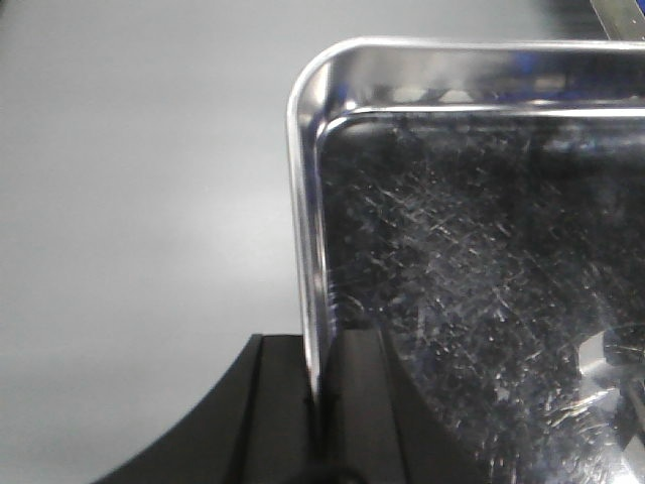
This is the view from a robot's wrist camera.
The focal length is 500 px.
how far between the surface at (275, 411) and the silver tray seen at (474, 253)
Report lengths in cm. Format: JSON
Answer:
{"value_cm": 11}
Can you tell how far the silver tray seen at (474, 253) is from the camera, in cm? Format: JSON
Answer:
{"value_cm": 18}
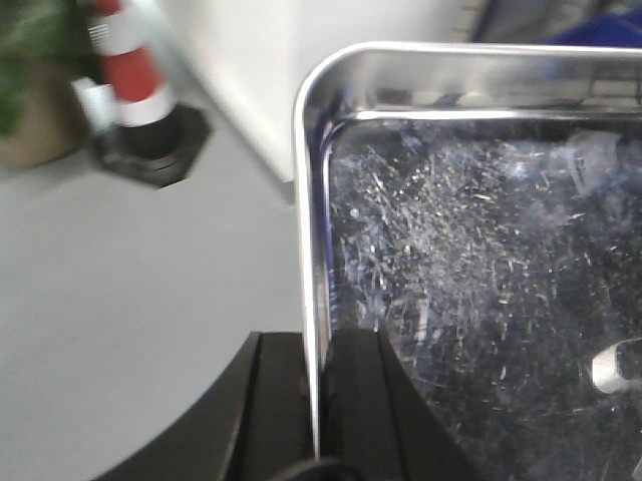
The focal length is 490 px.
how far between the silver tray seen at (471, 301) and the surface at (121, 269)
Report lengths in cm. Format: JSON
Answer:
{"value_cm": 123}
Can you tell how far the grey floor seen at (131, 301) is from the camera, in cm? Format: JSON
Answer:
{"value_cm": 123}
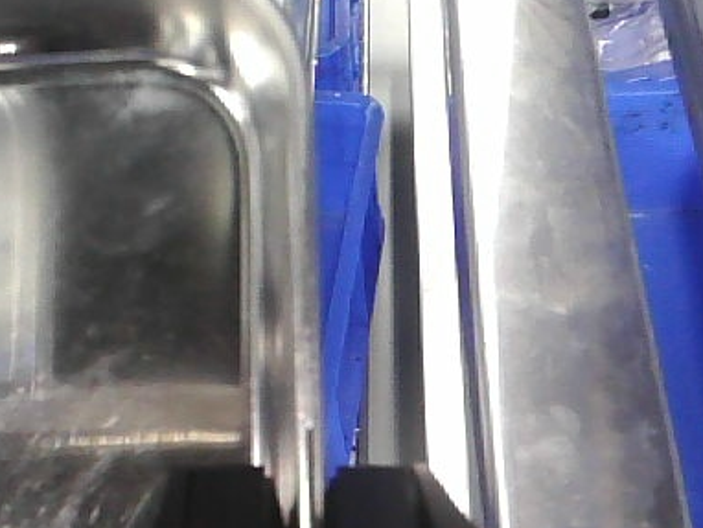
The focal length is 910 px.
how far between the steel rail seen at (543, 333) and the surface at (205, 61)
Report lengths in cm. Format: JSON
Answer:
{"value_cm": 11}
Can you tell how far the steel rail seen at (543, 333) is from the camera, in cm? Format: JSON
Answer:
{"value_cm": 22}
